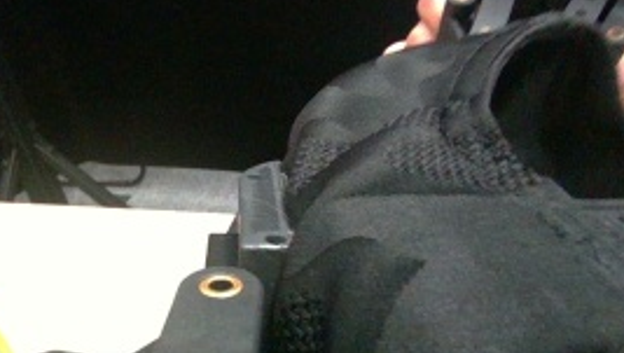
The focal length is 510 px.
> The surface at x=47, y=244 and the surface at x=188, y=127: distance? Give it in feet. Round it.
4 feet.
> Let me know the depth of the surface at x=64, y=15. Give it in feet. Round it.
5 feet.
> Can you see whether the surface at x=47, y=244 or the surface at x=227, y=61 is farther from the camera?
The surface at x=227, y=61.
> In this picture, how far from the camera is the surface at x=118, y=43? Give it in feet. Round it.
5 feet.
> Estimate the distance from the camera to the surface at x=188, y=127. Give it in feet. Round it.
6 feet.
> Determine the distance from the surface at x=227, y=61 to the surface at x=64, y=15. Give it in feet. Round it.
2 feet.
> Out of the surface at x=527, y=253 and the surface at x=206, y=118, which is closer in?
The surface at x=527, y=253.
